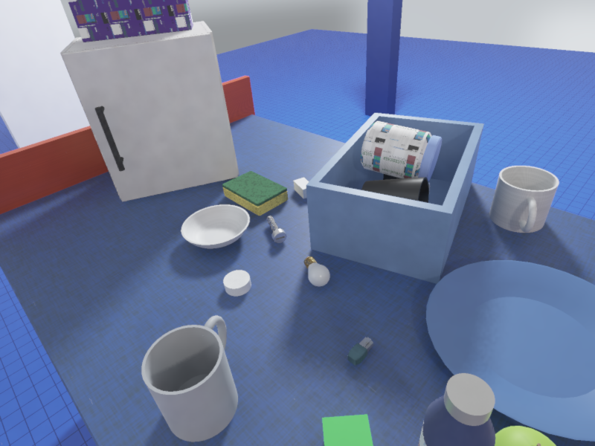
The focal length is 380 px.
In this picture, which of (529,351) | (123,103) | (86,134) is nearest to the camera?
(529,351)

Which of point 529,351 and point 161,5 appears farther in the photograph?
point 161,5

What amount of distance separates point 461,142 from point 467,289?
0.311 meters

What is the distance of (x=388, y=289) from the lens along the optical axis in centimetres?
53.7

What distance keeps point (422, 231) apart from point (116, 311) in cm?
43.8

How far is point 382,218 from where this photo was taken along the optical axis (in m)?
0.521

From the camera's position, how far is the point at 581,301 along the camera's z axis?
47.8cm

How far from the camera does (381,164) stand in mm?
606

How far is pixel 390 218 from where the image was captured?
514 mm

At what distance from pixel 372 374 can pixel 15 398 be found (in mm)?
1299

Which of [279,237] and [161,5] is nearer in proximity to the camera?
[279,237]

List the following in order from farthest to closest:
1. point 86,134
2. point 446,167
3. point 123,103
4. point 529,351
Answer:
point 86,134 → point 446,167 → point 123,103 → point 529,351

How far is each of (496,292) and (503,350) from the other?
9.1cm

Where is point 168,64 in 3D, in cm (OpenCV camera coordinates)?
(-22.8, -28.0, 67.7)

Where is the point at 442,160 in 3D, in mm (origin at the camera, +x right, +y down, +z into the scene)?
(278, -120, 733)

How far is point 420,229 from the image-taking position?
0.501 m

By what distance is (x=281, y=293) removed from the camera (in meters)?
0.546

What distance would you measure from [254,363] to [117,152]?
47.5 cm

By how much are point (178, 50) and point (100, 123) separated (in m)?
0.193

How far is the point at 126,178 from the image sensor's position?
765 millimetres

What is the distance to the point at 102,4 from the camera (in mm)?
676

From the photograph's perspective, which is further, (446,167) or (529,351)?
(446,167)

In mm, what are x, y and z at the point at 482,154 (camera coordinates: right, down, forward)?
(1090, -402, 2264)
